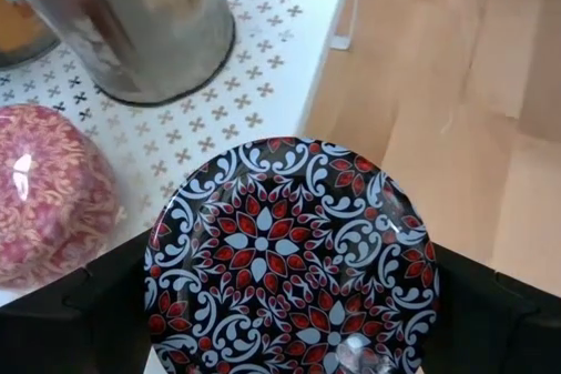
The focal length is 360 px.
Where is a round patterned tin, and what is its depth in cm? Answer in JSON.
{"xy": [292, 280], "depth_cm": 7.1}
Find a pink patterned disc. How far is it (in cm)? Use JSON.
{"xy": [11, 202], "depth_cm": 11.2}
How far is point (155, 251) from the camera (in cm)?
7.3
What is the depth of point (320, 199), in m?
0.072
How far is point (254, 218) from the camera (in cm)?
7.2
